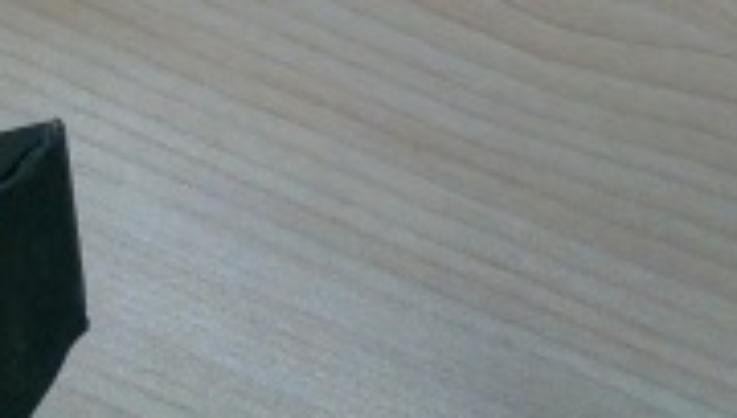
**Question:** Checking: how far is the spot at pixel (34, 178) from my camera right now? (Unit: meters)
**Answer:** 0.084 m.

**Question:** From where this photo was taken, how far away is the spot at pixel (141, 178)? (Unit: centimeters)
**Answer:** 15.7 cm.

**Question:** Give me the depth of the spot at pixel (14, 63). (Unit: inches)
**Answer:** 6.5 in.

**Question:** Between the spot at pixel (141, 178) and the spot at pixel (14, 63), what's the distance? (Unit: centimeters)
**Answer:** 3.4 cm.

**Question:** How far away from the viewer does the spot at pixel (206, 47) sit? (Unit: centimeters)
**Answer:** 16.9 cm.

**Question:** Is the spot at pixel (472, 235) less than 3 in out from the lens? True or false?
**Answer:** False.

